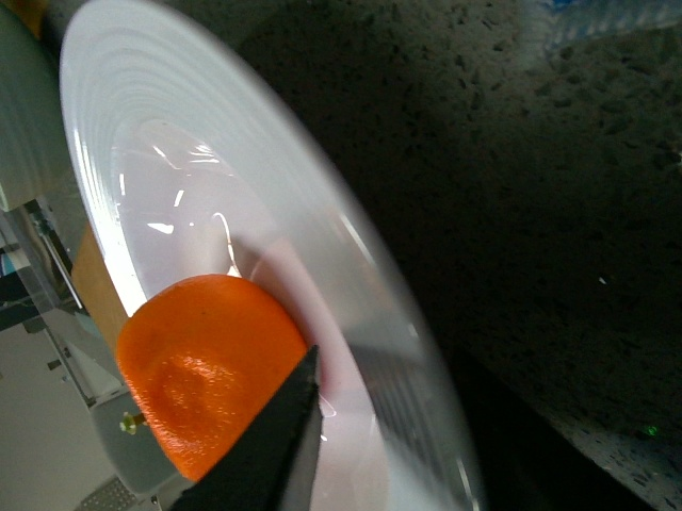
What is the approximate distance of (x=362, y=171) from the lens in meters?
0.114

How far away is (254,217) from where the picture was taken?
0.143m

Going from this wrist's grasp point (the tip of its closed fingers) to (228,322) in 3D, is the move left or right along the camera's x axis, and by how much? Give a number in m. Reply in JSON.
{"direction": "left", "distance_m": 0.044}

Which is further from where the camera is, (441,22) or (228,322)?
(228,322)

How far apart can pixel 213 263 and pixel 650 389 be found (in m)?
0.152

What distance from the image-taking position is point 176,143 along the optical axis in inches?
5.68

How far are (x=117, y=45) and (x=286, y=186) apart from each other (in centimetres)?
7.2

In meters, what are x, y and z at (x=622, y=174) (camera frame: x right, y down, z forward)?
(0.047, -0.015, 0.070)

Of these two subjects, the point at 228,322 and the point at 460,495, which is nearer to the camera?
the point at 460,495

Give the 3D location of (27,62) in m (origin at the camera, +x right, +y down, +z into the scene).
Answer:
(-0.169, -0.107, 0.226)

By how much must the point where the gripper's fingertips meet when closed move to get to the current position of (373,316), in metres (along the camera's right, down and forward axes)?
(-0.002, -0.012, -0.022)

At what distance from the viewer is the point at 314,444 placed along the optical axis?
90mm

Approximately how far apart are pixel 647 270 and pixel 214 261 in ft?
0.490

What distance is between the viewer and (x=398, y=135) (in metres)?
0.101

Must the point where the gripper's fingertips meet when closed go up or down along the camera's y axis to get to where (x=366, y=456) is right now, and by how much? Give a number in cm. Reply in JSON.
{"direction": "down", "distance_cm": 4.5}

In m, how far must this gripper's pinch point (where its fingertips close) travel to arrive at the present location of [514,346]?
0.034

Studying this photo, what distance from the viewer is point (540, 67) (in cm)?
7.2

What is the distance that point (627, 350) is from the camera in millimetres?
82

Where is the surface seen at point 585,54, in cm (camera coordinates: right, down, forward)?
(3.9, -3.3, 6.7)

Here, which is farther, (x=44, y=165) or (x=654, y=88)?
(x=44, y=165)

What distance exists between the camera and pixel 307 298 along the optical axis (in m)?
0.136

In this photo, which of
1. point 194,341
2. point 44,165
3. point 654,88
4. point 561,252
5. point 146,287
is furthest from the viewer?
point 44,165

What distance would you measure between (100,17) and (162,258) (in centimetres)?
10.6

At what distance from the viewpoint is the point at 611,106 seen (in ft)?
0.221

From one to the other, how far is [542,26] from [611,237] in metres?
0.038

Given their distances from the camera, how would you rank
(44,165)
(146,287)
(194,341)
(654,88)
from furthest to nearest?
(44,165)
(146,287)
(194,341)
(654,88)

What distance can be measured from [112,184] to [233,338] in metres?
0.092
